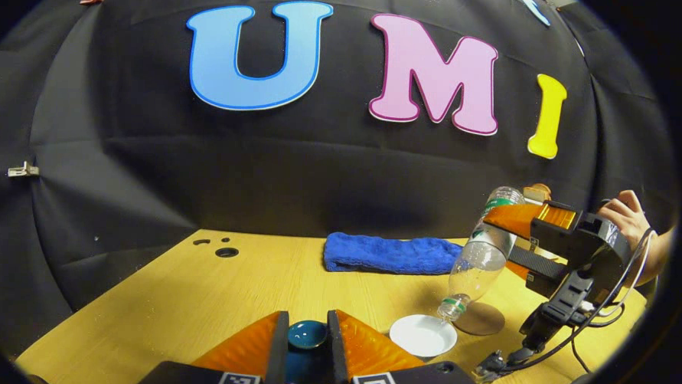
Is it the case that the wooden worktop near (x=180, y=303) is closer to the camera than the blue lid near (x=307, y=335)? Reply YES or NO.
NO
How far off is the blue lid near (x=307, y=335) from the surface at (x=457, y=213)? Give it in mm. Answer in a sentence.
The vector from the surface at (x=457, y=213) to the blue lid near (x=307, y=335) has a length of 614 mm.
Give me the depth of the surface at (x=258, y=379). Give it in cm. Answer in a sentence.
The surface at (x=258, y=379) appears at a camera distance of 5.7 cm.
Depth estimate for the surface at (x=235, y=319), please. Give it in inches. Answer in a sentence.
The range from the camera to the surface at (x=235, y=319) is 11.0 in.
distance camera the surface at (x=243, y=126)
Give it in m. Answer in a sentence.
From the lens, the surface at (x=243, y=126) is about 0.476 m away.
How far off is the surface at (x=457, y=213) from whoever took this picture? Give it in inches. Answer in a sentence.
The estimated depth of the surface at (x=457, y=213) from the camera is 24.6 in.
